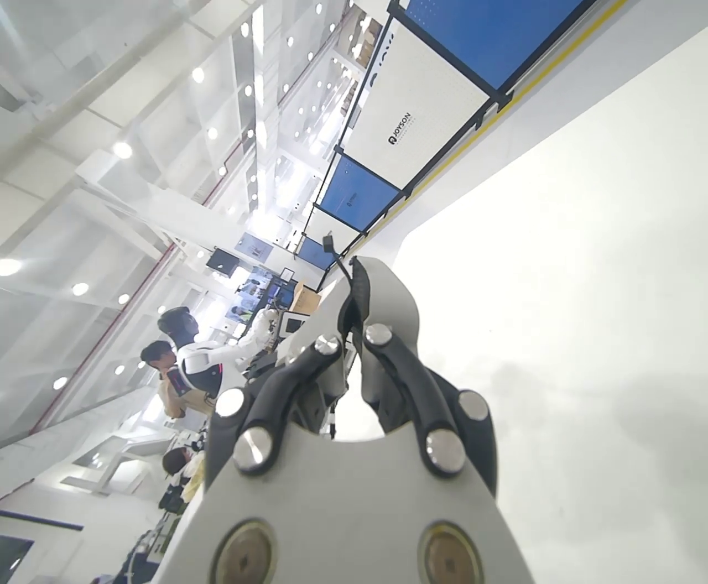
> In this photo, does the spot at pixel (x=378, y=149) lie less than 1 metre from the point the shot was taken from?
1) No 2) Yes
1) No
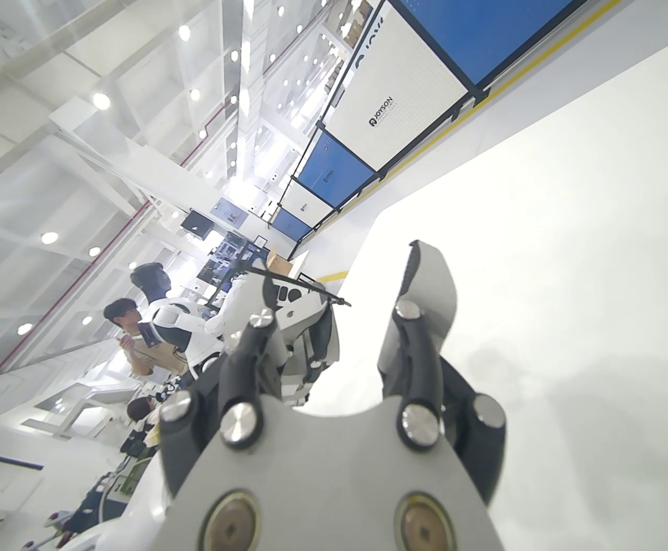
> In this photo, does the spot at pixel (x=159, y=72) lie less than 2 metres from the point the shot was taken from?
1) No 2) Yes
1) No
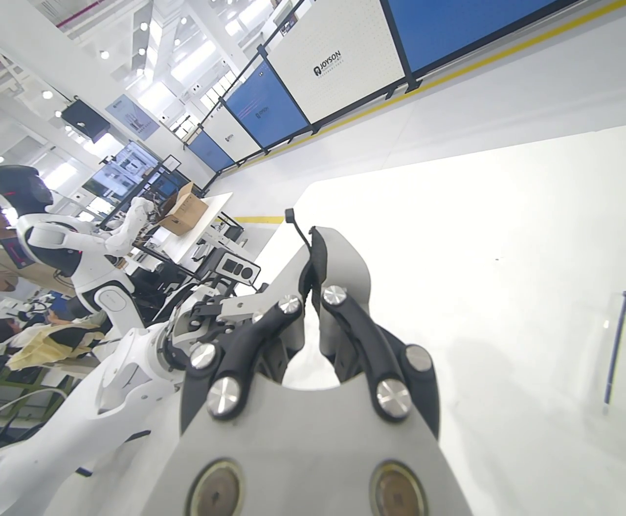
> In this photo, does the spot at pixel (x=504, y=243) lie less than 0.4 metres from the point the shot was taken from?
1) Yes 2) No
1) Yes
